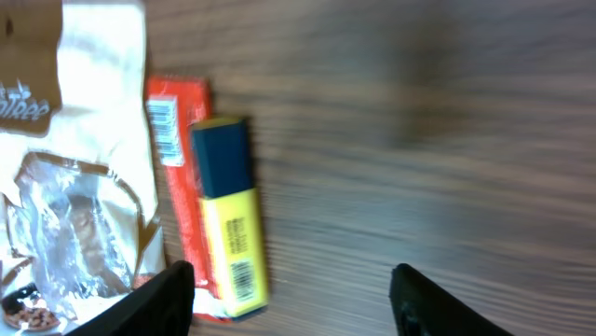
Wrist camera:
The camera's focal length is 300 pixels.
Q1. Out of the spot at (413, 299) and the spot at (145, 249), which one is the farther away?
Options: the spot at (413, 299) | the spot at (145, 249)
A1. the spot at (145, 249)

